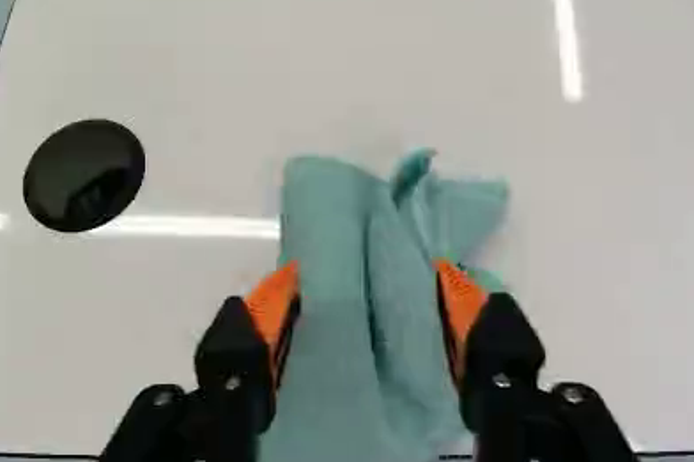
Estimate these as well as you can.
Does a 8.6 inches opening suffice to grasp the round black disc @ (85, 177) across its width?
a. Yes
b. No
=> a
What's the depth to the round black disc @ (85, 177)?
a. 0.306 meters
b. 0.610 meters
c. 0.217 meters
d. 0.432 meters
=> a
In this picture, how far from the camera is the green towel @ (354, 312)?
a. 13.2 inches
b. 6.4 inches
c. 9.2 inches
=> c
